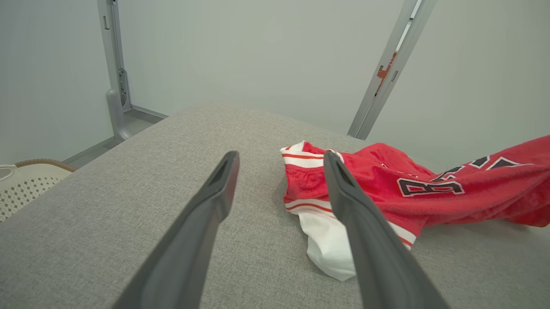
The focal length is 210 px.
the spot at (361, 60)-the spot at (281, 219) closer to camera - the spot at (281, 219)
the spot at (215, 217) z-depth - 77 mm
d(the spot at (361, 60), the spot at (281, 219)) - 624 mm
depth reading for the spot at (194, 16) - 728 mm
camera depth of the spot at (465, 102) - 648 mm
